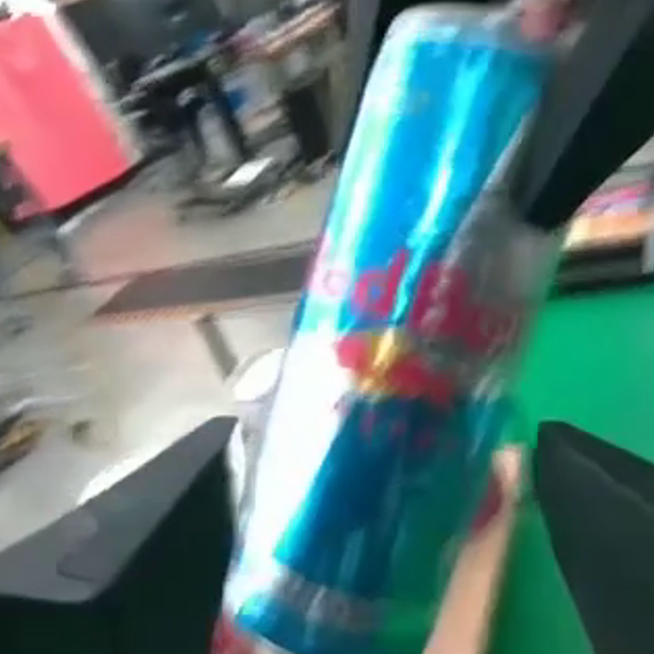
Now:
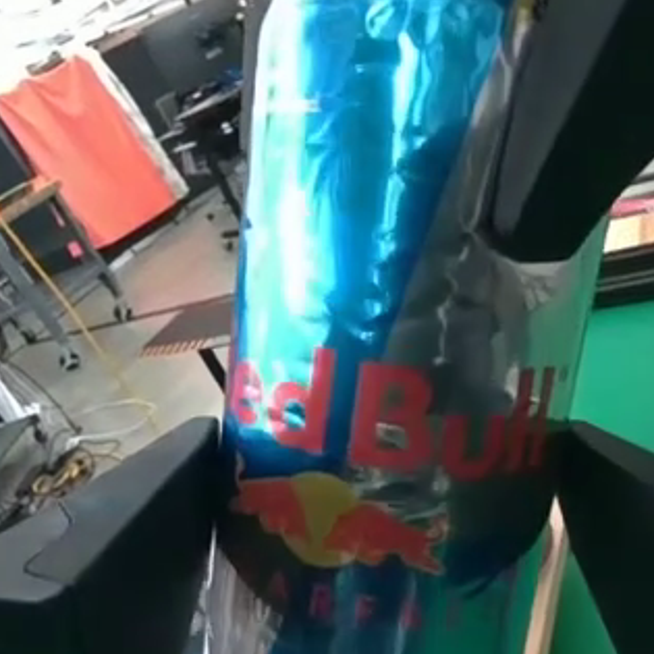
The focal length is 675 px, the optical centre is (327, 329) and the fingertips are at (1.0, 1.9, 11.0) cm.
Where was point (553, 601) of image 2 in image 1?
[504, 552]
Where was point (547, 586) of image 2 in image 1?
[502, 537]
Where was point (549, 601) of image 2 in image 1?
[500, 551]
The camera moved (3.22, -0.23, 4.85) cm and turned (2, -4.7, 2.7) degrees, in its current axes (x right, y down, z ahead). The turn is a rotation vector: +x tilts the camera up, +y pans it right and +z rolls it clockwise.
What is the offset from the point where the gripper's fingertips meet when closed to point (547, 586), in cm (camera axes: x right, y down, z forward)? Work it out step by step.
Match in image 1: (502, 537)
Lens distortion: small
Without the rotation = (502, 537) rotated by (-2, 4.7, -2.7) degrees = (576, 559)
Parallax in x = 576 − 547 = 29 px
Pixels from centre = 576 − 327 = 249 px
Depth = (focal length × move right − pixels from centre × move ahead) ÷ parallax = (675 × 3.22 − 249 × 4.85) ÷ 29 = (2173.5 − 1207.65) ÷ 29 = 965.85 ÷ 29 = 33.3 cm
Right of the camera = (x − centre x) × depth ÷ focal length = (547 − 327) × 33.3 ÷ 675 = 10.9 cm
Down from the camera = (y − centre y) × depth ÷ focal length = (586 − 329) × 33.3 ÷ 675 = 12.7 cm
From the fingertips = (right, down, depth) − fingertips = (10.9, 12.7, 33.3) − (1.0, 1.9, 11.0) = (9.9, 10.8, 22.3) cm
Between the fingers? no
